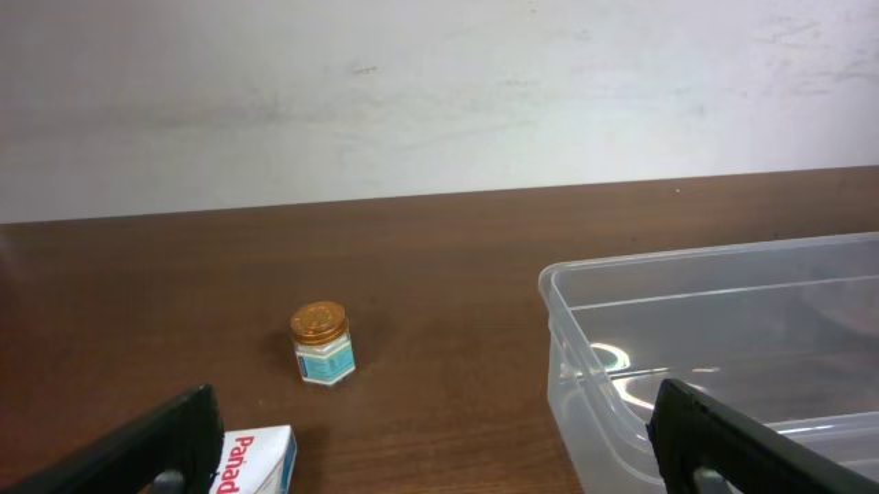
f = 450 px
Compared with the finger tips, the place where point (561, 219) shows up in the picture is higher.
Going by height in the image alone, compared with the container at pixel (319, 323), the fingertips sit lower.
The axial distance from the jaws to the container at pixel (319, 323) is 18.3 cm.
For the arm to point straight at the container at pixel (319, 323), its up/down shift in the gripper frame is 11.0 cm down.
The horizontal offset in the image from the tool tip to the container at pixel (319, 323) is 8.4 cm to the left.
